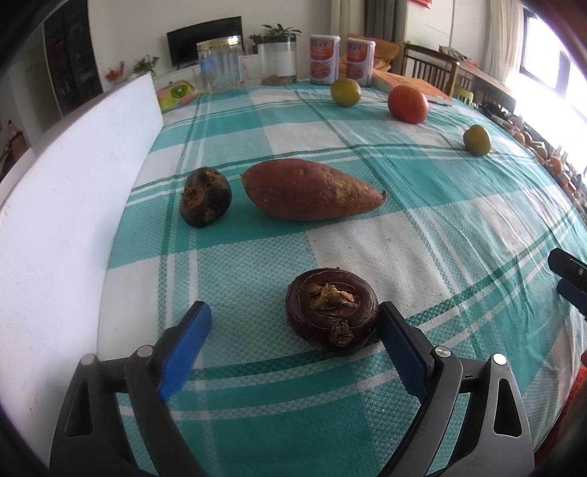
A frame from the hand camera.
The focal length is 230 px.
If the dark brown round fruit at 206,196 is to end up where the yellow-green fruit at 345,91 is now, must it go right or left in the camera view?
right

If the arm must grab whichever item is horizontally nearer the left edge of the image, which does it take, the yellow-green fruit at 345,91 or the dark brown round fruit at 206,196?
the dark brown round fruit

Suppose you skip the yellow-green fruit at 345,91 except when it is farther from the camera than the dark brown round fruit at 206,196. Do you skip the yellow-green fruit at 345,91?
no

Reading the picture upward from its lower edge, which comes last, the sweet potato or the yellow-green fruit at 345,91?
the yellow-green fruit

